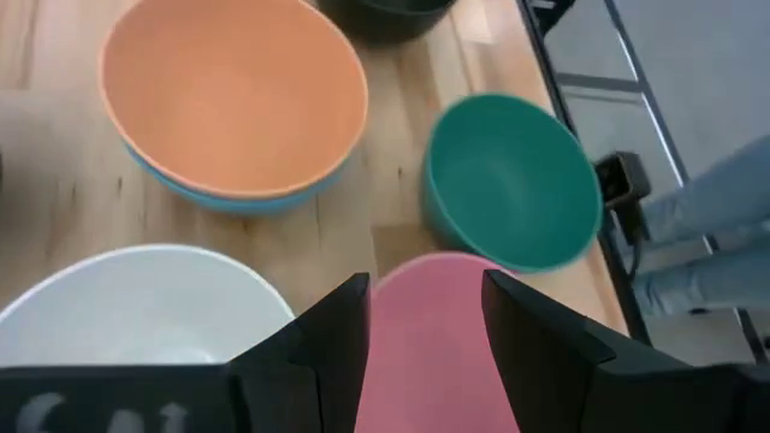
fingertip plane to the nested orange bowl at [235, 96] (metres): 0.206
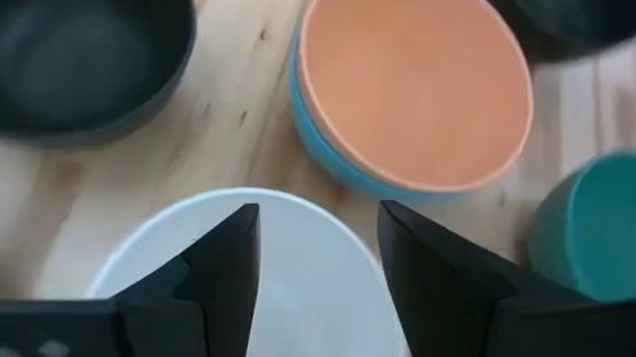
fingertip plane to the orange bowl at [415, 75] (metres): 0.206
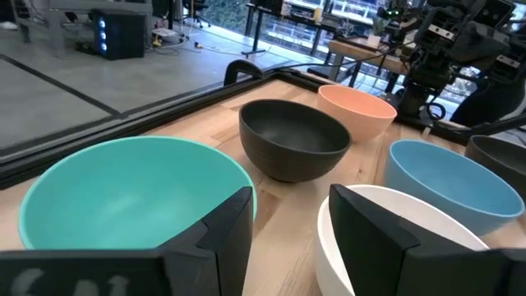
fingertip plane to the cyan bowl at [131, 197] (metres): 0.113
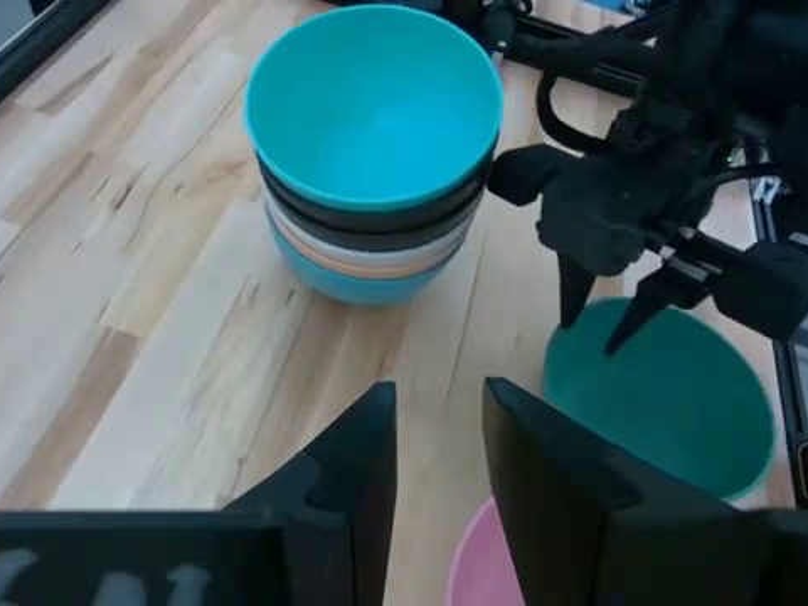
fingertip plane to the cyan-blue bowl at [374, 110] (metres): 0.291
